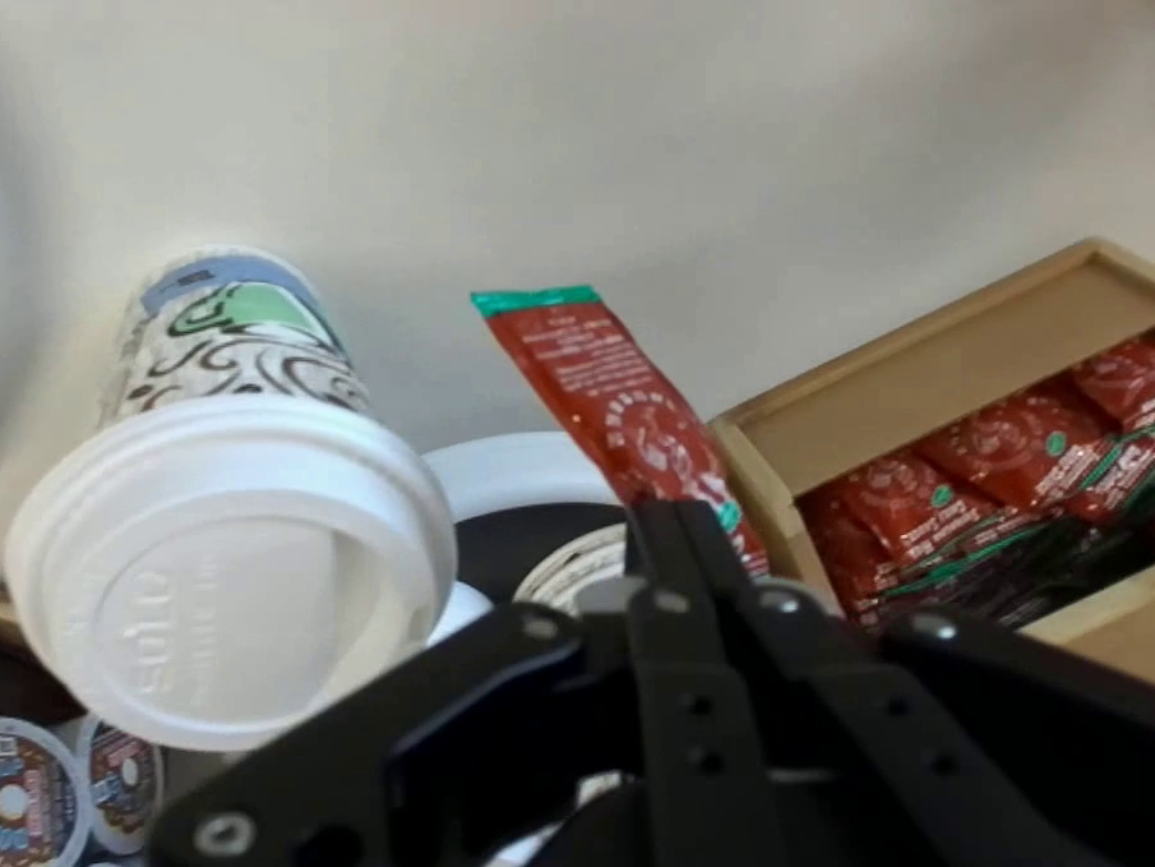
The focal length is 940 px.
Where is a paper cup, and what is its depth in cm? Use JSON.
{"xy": [232, 547], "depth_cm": 17.6}
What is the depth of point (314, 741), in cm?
9.8
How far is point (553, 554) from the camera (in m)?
0.344
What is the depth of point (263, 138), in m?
0.254
